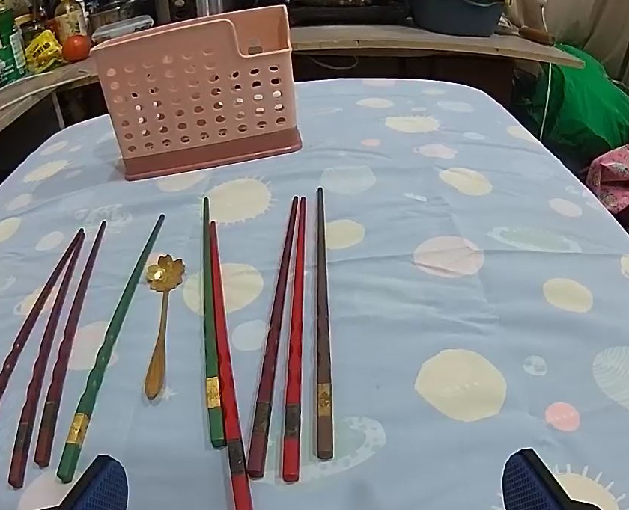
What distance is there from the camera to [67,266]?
0.336m

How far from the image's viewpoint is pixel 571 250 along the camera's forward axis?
12.22 inches

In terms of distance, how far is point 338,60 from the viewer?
0.912m

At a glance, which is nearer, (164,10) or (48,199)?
(48,199)

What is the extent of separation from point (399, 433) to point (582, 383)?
0.355 ft

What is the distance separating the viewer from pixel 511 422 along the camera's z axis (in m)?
0.203

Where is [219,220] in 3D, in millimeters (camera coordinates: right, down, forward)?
(-76, -28, 366)

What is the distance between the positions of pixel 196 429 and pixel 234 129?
309 millimetres

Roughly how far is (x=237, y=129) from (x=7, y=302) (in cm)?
26.3

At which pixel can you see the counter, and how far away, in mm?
[415,42], 830 mm

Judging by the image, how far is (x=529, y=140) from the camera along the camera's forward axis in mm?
483

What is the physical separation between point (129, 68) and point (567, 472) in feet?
1.487

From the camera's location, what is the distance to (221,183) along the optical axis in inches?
16.44

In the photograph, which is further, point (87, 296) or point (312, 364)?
point (87, 296)

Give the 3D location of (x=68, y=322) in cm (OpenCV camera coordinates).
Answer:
(-16.7, 4.1, 28.1)

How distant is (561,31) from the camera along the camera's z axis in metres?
1.199

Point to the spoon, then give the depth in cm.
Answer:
[159,326], 27.5 cm

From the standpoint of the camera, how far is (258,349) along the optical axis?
254 mm

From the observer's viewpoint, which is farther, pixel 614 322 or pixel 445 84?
pixel 445 84
